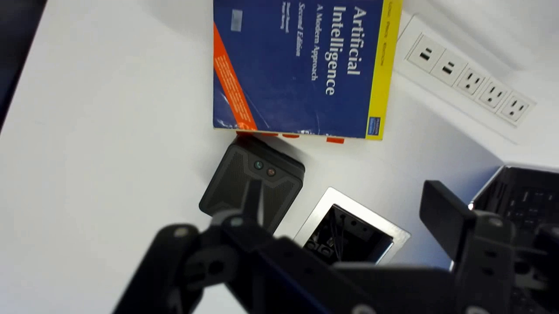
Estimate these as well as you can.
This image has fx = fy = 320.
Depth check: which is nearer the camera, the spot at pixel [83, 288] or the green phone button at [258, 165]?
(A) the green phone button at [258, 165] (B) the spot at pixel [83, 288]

A

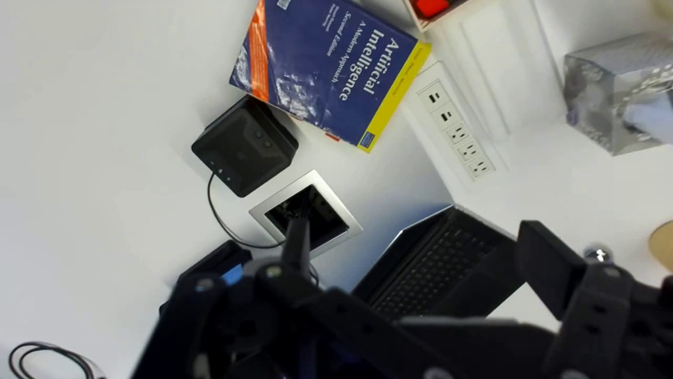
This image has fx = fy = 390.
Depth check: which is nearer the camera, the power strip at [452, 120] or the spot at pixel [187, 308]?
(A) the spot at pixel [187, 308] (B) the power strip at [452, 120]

A

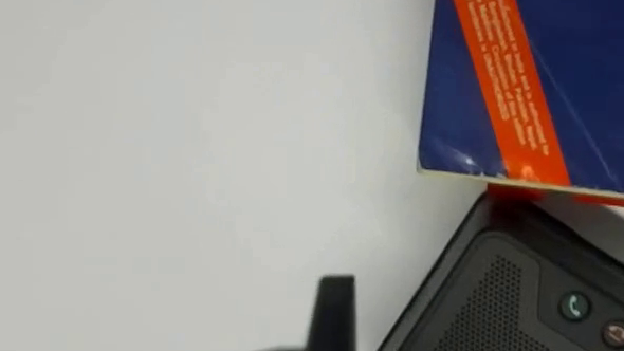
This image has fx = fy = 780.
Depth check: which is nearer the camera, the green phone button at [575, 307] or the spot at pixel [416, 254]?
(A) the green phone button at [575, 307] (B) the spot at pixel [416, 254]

A

